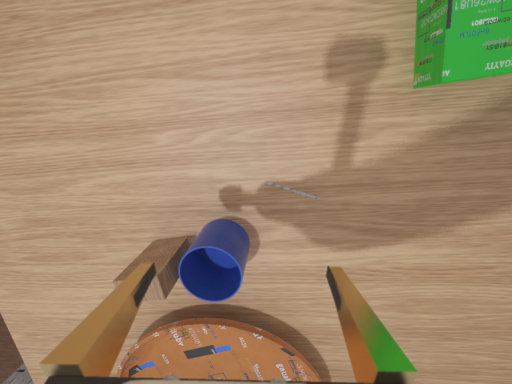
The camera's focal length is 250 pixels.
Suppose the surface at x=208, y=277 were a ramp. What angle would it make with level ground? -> 90°.
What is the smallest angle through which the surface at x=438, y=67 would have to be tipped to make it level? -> 90°.
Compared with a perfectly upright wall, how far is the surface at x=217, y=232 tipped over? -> 0°.
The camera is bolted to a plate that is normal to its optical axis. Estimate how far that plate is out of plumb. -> 72°.
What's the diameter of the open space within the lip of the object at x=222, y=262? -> 53 millimeters.
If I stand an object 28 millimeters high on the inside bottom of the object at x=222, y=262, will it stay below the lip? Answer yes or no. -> Yes.
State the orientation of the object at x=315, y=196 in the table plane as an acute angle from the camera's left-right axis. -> 15°.
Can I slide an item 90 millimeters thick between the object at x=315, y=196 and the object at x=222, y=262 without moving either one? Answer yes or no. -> No.
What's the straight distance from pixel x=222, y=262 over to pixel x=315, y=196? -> 120 millimeters.
